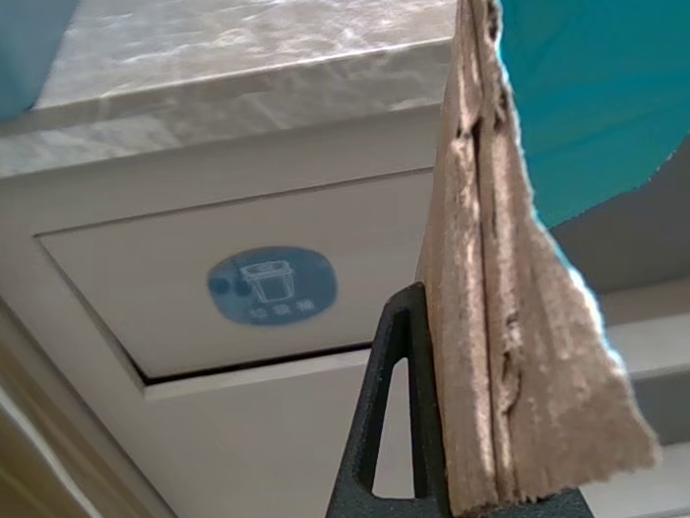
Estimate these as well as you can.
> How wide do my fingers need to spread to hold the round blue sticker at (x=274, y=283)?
101 mm
